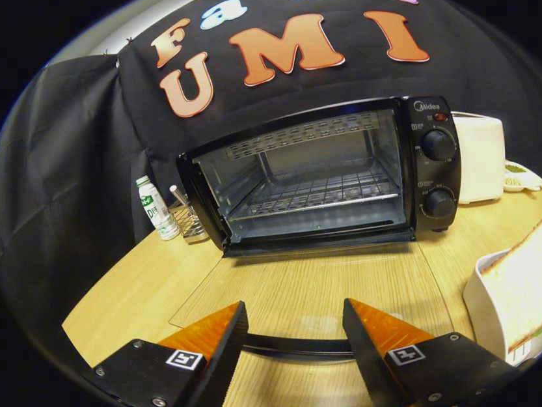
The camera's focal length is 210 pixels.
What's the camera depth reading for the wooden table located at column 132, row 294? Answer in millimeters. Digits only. 315
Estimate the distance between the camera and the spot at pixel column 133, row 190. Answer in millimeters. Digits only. 846
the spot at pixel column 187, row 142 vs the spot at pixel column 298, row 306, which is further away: spot at pixel column 187, row 142
